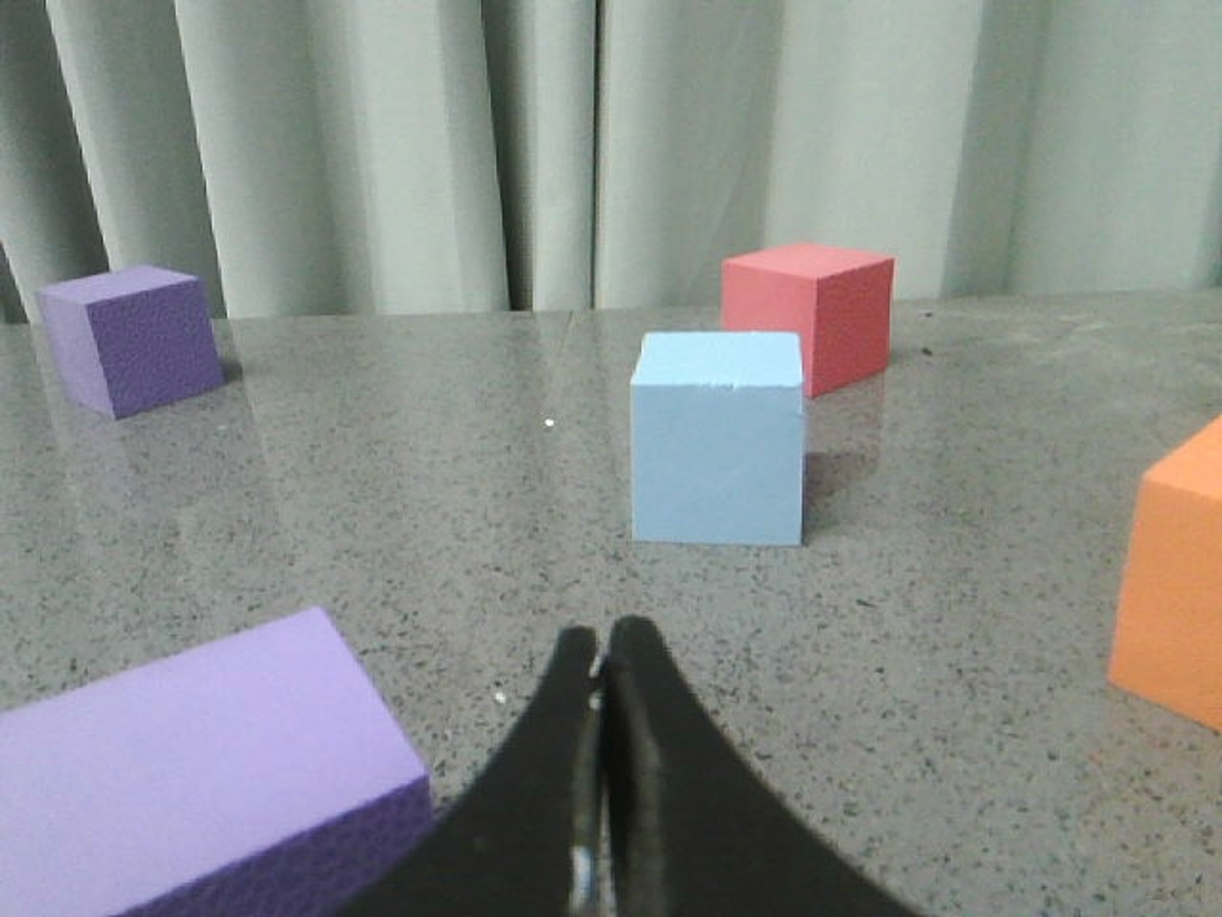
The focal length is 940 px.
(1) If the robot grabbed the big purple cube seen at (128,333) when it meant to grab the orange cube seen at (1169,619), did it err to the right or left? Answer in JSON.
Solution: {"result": "left"}
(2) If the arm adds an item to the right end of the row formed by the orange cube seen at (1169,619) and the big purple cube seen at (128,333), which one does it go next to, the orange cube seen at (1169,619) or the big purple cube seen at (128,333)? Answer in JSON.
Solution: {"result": "the orange cube"}
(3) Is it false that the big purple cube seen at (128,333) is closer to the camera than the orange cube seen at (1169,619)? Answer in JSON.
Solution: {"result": "yes"}
